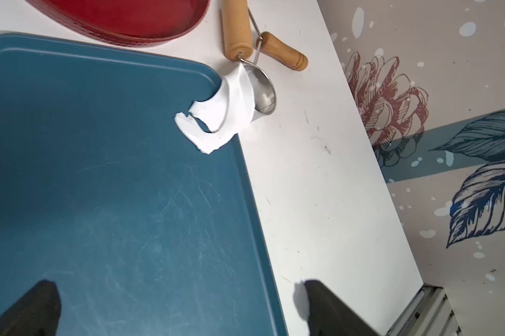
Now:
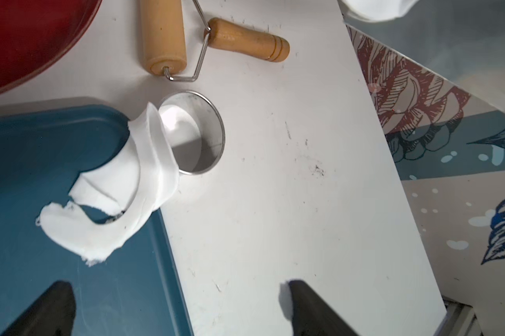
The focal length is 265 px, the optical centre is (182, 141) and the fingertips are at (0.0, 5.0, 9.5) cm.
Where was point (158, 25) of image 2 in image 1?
[239, 26]
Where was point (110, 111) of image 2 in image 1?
[209, 70]
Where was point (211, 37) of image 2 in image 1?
[263, 43]
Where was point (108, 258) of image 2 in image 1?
[211, 153]
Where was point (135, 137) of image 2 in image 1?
[229, 83]
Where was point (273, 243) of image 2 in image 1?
[300, 186]
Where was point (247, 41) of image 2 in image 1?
[284, 50]
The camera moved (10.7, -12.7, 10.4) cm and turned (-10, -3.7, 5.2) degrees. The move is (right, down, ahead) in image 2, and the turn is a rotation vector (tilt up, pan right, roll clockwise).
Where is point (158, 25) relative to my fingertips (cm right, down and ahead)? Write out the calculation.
Match in image 1: (239, 26)
Lens distortion: small
With the camera's turn undone = (239, 26) rotated by (10, 3.7, -5.2) degrees = (250, -43)
Disparity in x = 250 - 158 = 92 px
Pixels from centre = 250 - 182 = 68 px
Depth = (focal length * move right - pixels from centre * move ahead) / disparity = (265 * 10.7 - 68 * 10.4) / 92 = (2835.5 - 707.2) / 92 = 2128.3 / 92 = 23.1 cm
Right of the camera: about -2.0 cm
Down from the camera: about -9.5 cm
Offset = (right, down, depth) - fingertips = (-2.0, -9.5, 23.1) - (0.0, 5.0, 9.5) = (-2.0, -14.5, 13.6) cm
Between the fingers? no
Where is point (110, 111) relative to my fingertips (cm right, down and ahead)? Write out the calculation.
Match in image 1: (209, 70)
Lens distortion: small
With the camera's turn undone = (209, 70) rotated by (10, 3.7, -5.2) degrees = (220, 13)
Disparity in x = 220 - 110 = 110 px
Pixels from centre = 220 - 182 = 38 px
Depth = (focal length * move right - pixels from centre * move ahead) / disparity = (265 * 10.7 - 38 * 10.4) / 110 = (2835.5 - 395.2) / 110 = 2440.3 / 110 = 22.2 cm
Right of the camera: about -6.0 cm
Down from the camera: about -2.3 cm
Offset = (right, down, depth) - fingertips = (-6.0, -2.3, 22.2) - (0.0, 5.0, 9.5) = (-6.0, -7.3, 12.7) cm
Between the fingers? no
